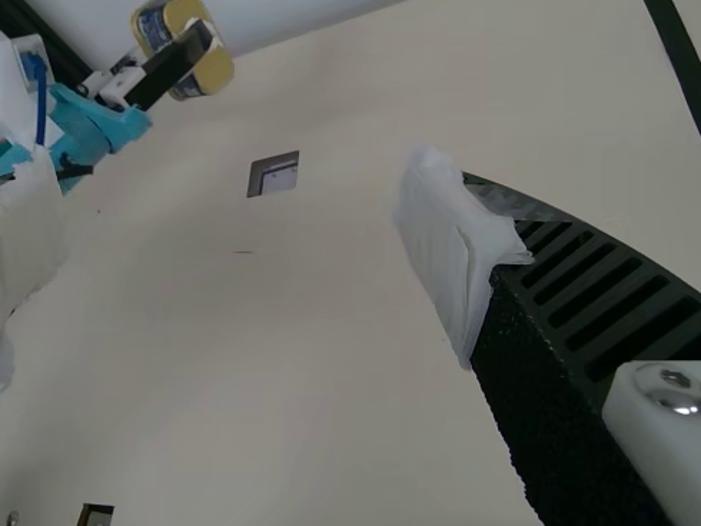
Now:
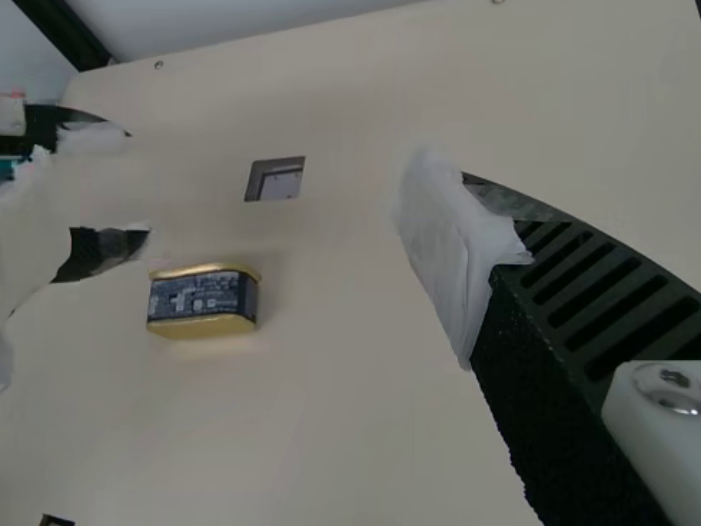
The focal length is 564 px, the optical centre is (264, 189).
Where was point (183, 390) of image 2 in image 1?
[204, 372]
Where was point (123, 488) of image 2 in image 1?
[155, 468]
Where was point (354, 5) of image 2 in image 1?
[331, 17]
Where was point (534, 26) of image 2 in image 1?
[492, 12]
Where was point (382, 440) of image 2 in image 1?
[392, 387]
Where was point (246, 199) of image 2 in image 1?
[248, 195]
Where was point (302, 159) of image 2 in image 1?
[296, 154]
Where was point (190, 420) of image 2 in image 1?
[213, 398]
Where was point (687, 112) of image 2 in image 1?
[633, 66]
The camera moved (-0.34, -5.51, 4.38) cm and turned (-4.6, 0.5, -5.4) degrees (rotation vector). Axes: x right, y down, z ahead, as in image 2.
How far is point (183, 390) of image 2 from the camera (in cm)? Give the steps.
Match in image 1: (204, 372)
Lens distortion: small
Without the rotation = (204, 372) rotated by (4.6, -0.5, 5.4) degrees = (186, 317)
Parallax in y = 317 - 390 = -73 px
Pixels from centre = 317 - 189 = 128 px
Depth = (focal length × move down - pixels from centre × move ahead) / parallax = (564 × (-5.51) - 128 × 4.38) / (-73) = (-3107.64 - 560.64) / (-73) = -3668.28 / (-73) = 50.3 cm
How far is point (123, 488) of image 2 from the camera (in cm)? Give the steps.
Match in image 1: (155, 468)
Lens distortion: small
Without the rotation = (155, 468) rotated by (4.6, -0.5, 5.4) degrees = (131, 403)
Parallax in y = 403 - 488 = -85 px
Pixels from centre = 403 - 189 = 214 px
Depth = (focal length × move down - pixels from centre × move ahead) / parallax = (564 × (-5.51) - 214 × 4.38) / (-85) = (-3107.64 - 937.32) / (-85) = -4044.96 / (-85) = 47.6 cm
